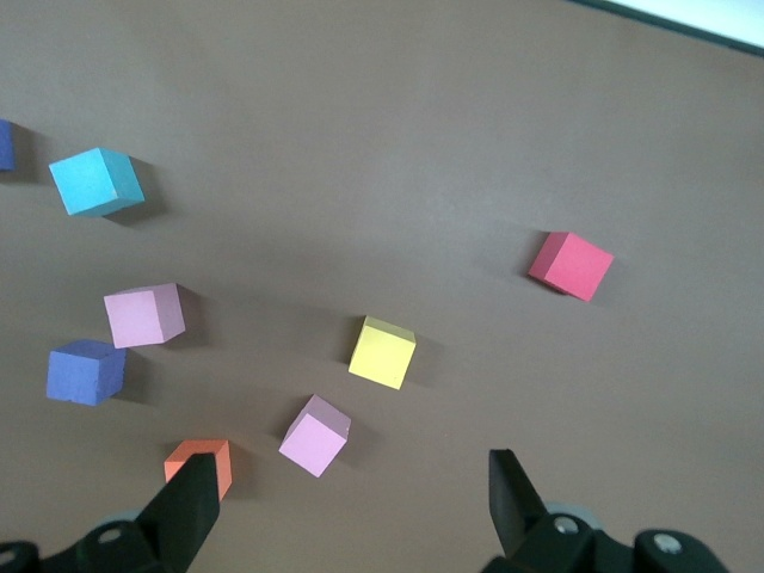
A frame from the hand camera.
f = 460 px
**Across the image, toward the yellow cube at x=383, y=352, which way does the pink cube at x=571, y=265 need to go? Left or right?**
left

**As the frame is displayed, does the yellow cube at x=383, y=352 sit down or up from the pink cube at x=571, y=265?**
down

